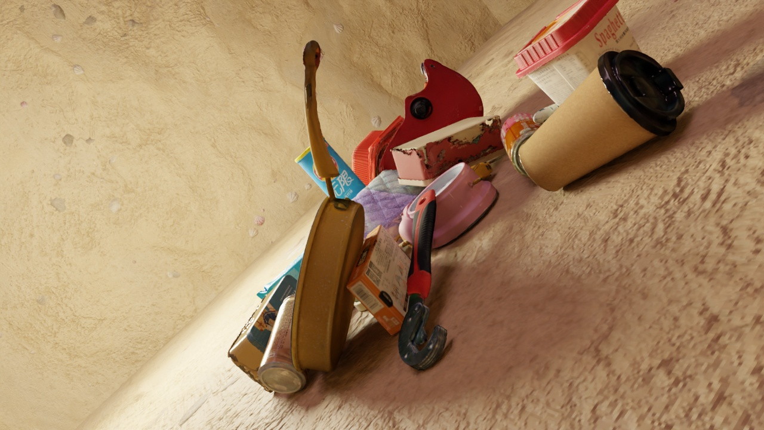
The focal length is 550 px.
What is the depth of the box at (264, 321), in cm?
78.3
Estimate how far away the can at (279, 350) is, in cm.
68.5
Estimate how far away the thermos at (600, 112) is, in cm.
52.5
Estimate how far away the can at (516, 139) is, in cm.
68.9
